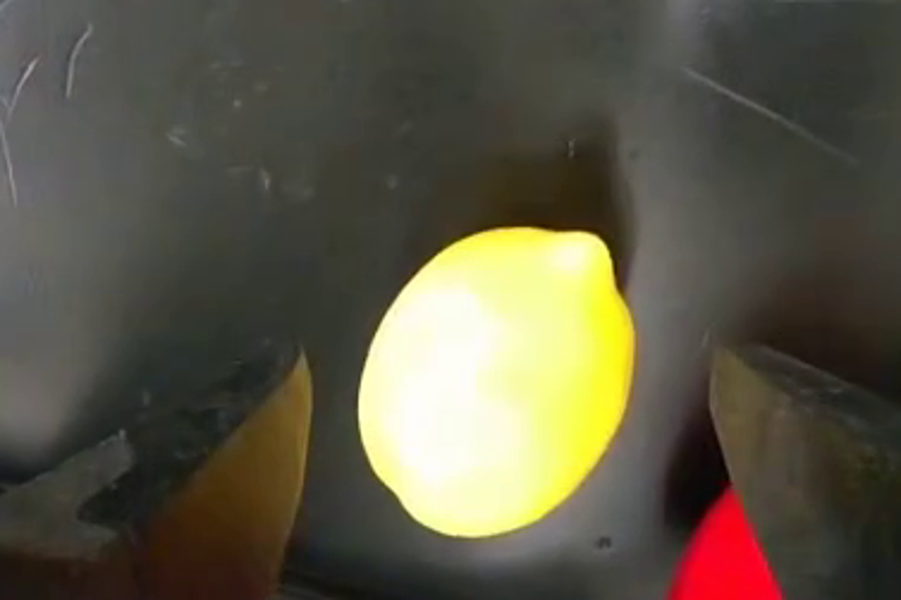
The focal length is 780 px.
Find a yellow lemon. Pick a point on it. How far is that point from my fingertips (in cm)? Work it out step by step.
Where the fingertips would meet: pixel (516, 370), depth ≈ 11.0 cm
Yellow lemon: pixel (495, 378), depth ≈ 14.0 cm
Forward = object depth - fingertip depth = 14.0 - 11.0 = 3.0 cm
Right of the fingertips ≈ -0.1 cm
Down from the fingertips ≈ 0.7 cm
Distance = √(forward² + right² + down²) = √(3.0² + (-0.1)² + 0.7²) = 3.1 cm
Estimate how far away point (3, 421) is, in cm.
21.4
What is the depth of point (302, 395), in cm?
9.8
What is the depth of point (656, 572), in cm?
19.4
